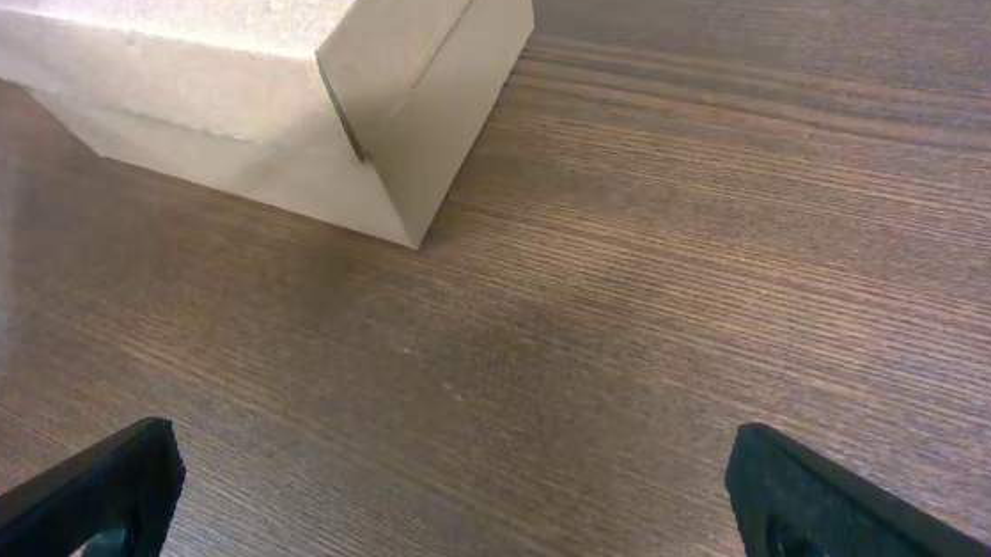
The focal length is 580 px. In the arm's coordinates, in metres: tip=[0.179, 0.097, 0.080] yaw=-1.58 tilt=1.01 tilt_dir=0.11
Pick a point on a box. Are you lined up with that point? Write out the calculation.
Box: at (270, 57)
Where the gripper would land if lowered vertically: (516, 516)
Error right in the image ≈ -0.050 m
Error up in the image ≈ 0.100 m
Image right, in the arm's axes = (cos(yaw), sin(yaw)) = (cos(-1.58), sin(-1.58)) = (-0.009, -1.000)
Image up, in the arm's axes = (-sin(yaw), cos(yaw)) = (1.000, -0.009)
Move = error right × image right + error up × image up = -0.050 × (-0.009, -1.000) + 0.100 × (1.000, -0.009) = (0.100, 0.049) m
New position = tip + move = (0.179, 0.097) + (0.100, 0.049) = (0.279, 0.146) m
Distance to move = √(0.100² + 0.049²) = 0.111 m
Lined up (within 0.02 m)? 0.111 ≥ 0.02, so no
